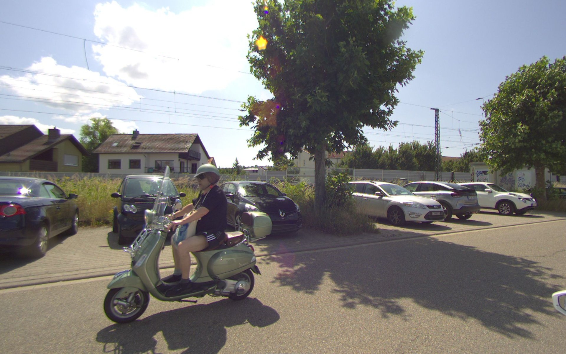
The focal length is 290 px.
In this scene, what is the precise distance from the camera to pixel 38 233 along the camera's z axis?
5.38 metres

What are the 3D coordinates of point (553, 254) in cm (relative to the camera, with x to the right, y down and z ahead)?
(566, 153, 613)

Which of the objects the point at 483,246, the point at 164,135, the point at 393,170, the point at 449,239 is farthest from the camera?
the point at 164,135

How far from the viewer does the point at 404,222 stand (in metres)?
10.1

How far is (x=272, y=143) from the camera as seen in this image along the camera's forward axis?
409 inches

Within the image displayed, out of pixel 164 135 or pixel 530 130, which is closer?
pixel 530 130

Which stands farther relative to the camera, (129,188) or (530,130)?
(530,130)

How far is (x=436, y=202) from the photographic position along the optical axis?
9.77 meters

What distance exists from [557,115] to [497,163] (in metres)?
4.19

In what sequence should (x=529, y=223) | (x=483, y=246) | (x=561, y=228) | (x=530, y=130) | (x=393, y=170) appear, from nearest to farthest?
(x=483, y=246)
(x=561, y=228)
(x=529, y=223)
(x=530, y=130)
(x=393, y=170)

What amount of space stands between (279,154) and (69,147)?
36.3 meters

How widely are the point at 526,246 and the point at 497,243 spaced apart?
23.4 inches

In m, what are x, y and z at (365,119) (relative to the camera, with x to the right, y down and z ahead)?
(2.37, -1.68, 8.53)

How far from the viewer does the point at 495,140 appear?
18187 mm

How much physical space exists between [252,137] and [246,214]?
7.74 m

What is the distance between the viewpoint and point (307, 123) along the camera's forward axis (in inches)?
329

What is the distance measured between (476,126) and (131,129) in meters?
46.6

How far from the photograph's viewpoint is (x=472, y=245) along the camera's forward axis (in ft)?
22.8

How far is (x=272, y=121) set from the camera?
861 cm

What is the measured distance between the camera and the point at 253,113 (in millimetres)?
10077

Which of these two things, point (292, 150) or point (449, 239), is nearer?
point (449, 239)

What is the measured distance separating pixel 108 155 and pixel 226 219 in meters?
48.0

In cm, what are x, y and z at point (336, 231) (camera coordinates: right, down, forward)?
(141, 137, 795)
